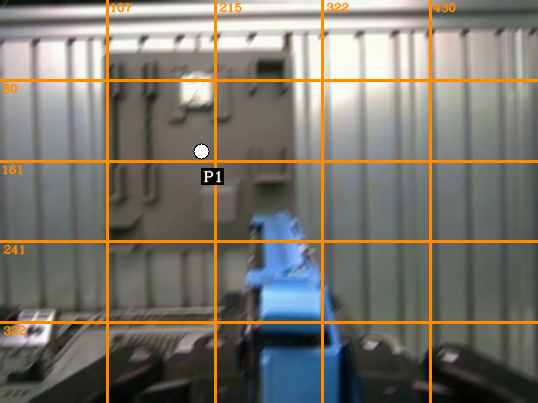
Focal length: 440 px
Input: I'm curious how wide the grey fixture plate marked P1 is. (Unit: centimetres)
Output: About 20.0 cm.
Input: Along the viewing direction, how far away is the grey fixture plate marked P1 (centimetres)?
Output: About 47.1 cm.
